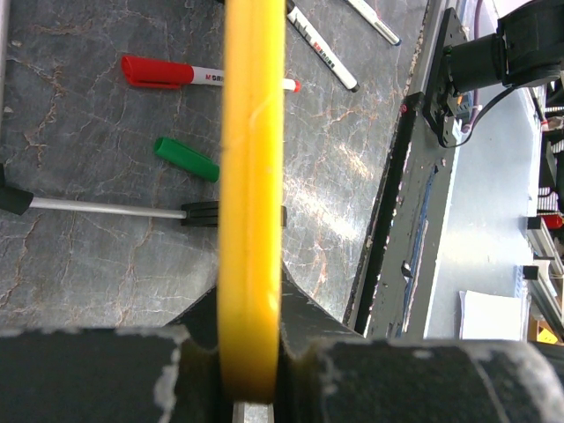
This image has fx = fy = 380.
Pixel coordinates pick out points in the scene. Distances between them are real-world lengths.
Between the point at (46, 295) and the point at (104, 25), the distance is 141 mm.
The camera depth at the point at (555, 67) is 436 mm.
The range from the camera to the point at (252, 196) is 61 mm.
In camera coordinates, the point at (104, 25) has a depth of 196 mm.
The actual distance between the point at (252, 196) and the point at (100, 173) is close to 159 mm.
Between the point at (46, 295) and the point at (248, 172), the one more in the foreground is the point at (248, 172).
